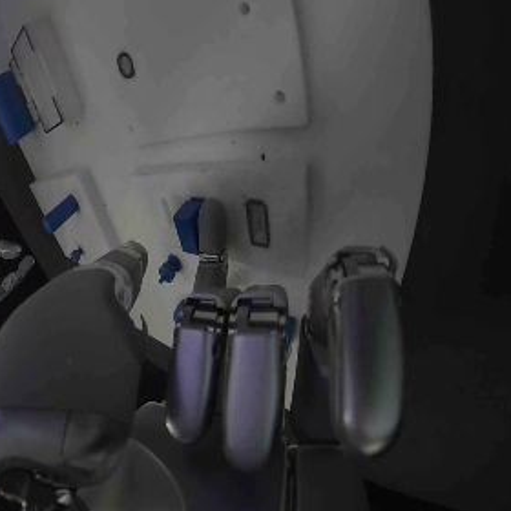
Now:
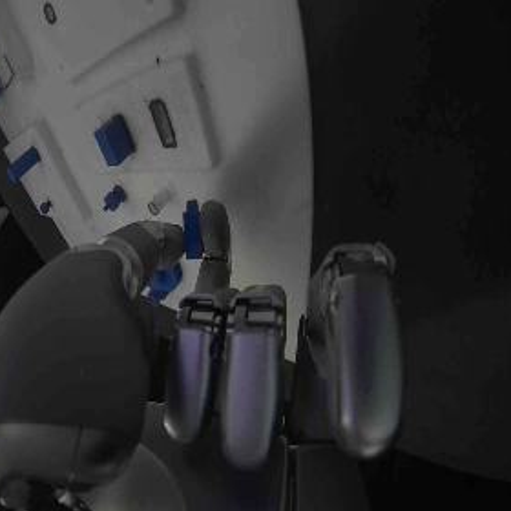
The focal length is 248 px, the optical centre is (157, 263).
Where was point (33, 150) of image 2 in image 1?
[71, 199]
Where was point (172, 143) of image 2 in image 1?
[264, 243]
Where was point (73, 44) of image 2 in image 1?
[155, 109]
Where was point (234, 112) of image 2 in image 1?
[335, 229]
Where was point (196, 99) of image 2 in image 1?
[304, 214]
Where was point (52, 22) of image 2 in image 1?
[126, 76]
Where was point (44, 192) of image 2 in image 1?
[77, 240]
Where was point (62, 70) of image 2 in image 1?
[132, 131]
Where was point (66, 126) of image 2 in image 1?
[119, 185]
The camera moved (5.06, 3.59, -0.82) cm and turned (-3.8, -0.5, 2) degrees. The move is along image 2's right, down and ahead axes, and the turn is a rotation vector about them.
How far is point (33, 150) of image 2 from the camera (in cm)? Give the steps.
In image 1: (71, 199)
Lens distortion: too large to triangulate
Depth: about 23.8 cm
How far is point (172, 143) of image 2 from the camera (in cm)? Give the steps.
In image 1: (264, 243)
Lens distortion: too large to triangulate
Depth: about 13.5 cm
